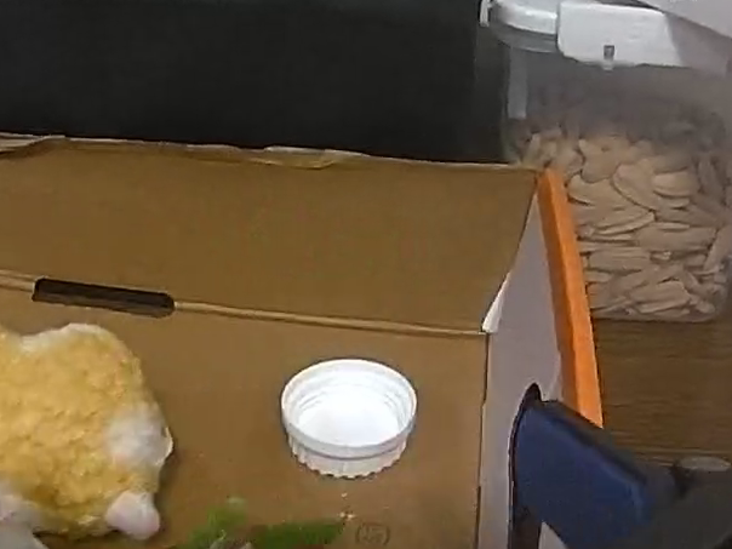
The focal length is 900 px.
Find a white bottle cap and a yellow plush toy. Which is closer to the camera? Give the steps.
White bottle cap: at (350, 421), depth ≈ 26.2 cm
Yellow plush toy: at (5, 415), depth ≈ 22.0 cm
Compare the depths: 22.0 < 26.2
Closer: yellow plush toy
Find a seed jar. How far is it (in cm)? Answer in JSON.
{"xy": [647, 209], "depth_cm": 30.0}
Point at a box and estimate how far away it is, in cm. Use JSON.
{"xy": [175, 160], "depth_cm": 31.3}
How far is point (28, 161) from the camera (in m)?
0.329
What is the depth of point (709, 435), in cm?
26.5
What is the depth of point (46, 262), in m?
0.351
